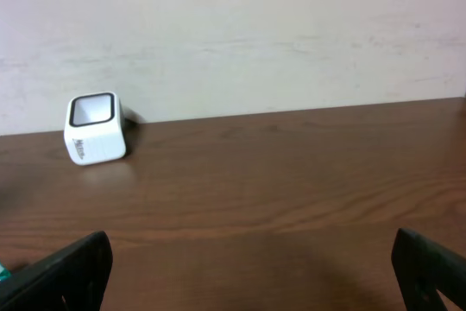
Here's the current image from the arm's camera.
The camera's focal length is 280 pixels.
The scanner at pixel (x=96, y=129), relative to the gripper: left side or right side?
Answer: Looks like left.
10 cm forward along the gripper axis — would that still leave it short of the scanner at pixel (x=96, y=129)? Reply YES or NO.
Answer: YES.
